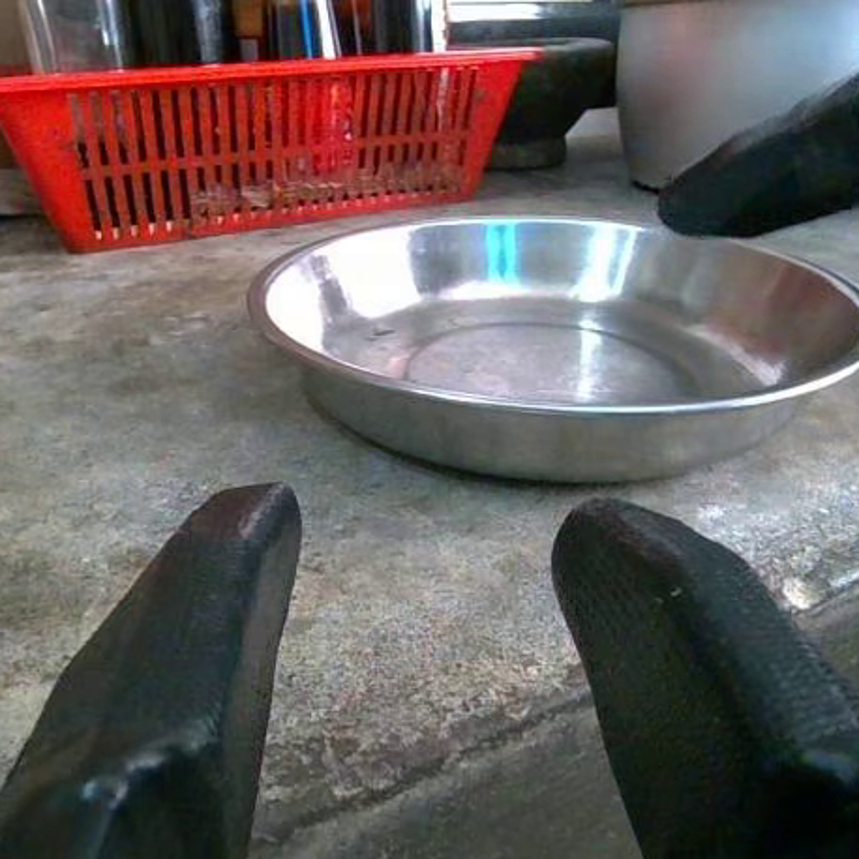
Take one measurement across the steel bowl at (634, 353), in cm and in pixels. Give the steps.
True span ≈ 13.3 cm
Edges: (262, 330), (858, 368)
Apparent span = √((858 - 262)² + (368 - 330)²) = 597 px
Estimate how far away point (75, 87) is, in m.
0.320
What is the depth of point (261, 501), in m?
0.101
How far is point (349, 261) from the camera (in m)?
0.254
